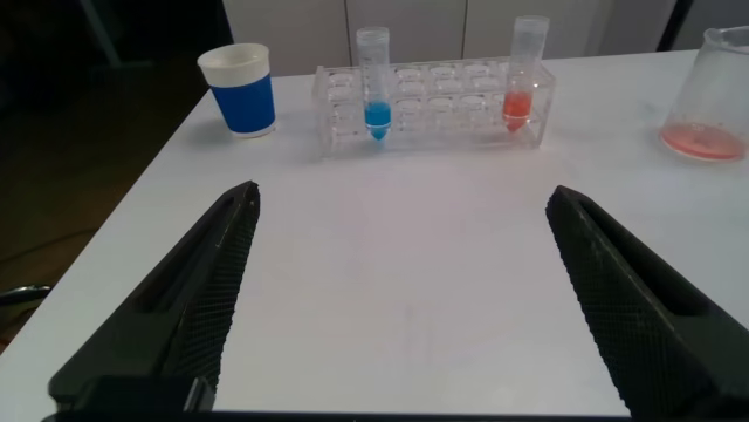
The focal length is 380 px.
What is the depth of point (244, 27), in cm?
109.8
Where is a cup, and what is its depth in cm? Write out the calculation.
Position in the image: (246, 74)
Edges: (232, 45), (241, 136)
Apparent size = √((241 − 232)² + (136 − 45)²) = 91 px
Real size ≈ 10.6 cm
Depth = focal length × real size / apparent size = 380 × 10.6 / 91 = 44.3 cm
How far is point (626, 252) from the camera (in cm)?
8.8
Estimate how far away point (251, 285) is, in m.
0.292
